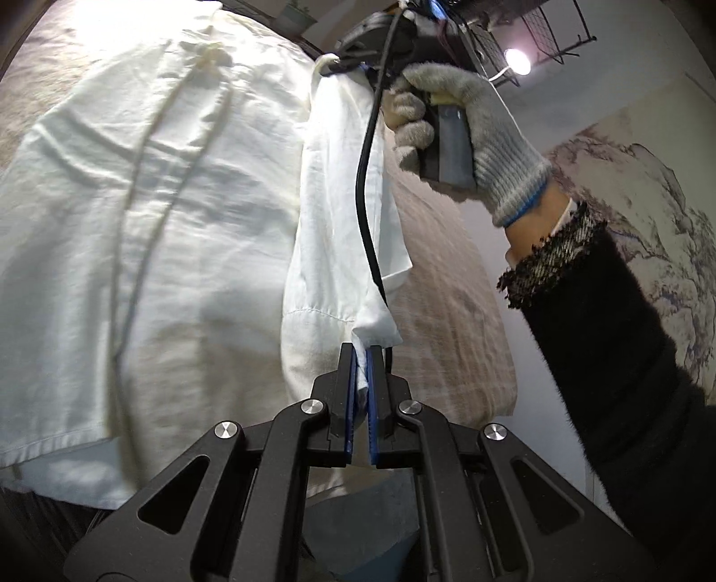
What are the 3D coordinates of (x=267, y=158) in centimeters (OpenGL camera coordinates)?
(-7.7, 10.1, -19.9)

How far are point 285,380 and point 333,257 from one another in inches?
2.90

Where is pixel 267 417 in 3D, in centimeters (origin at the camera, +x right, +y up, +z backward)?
(-4.8, -6.9, -12.2)

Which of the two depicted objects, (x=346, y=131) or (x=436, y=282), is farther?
(x=436, y=282)

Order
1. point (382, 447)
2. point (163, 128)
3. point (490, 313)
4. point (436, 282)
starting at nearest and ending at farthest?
point (382, 447) → point (163, 128) → point (436, 282) → point (490, 313)

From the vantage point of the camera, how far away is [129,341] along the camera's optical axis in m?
0.081

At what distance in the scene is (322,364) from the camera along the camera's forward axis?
12.7 cm

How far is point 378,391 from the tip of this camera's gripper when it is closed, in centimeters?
4.1

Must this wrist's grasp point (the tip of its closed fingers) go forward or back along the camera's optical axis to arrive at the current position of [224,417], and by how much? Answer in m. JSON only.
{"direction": "back", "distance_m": 0.029}

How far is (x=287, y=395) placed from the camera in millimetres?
136

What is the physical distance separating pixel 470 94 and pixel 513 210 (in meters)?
0.083

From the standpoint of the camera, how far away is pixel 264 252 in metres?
0.161

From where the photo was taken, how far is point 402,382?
9.8 cm

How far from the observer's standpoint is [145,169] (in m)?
0.112

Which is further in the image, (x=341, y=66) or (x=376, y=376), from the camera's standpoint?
(x=341, y=66)

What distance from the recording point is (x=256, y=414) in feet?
0.387

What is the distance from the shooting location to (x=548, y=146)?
41.47 inches

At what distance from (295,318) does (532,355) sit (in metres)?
1.147

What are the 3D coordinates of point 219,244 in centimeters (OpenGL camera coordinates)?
(-7.9, 2.1, -13.9)

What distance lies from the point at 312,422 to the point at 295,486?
2.5 centimetres

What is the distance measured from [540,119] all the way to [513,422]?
1.592 metres

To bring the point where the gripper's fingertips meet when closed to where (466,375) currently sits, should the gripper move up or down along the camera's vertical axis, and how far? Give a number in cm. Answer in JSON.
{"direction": "down", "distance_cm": 8.6}

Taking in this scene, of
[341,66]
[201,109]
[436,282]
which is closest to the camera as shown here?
[201,109]

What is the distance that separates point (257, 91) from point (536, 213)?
0.284m

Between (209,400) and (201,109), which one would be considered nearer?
(209,400)

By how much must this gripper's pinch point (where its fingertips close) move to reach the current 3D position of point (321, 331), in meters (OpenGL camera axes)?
(-0.019, 0.011, -0.002)

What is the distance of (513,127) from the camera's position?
0.142 metres
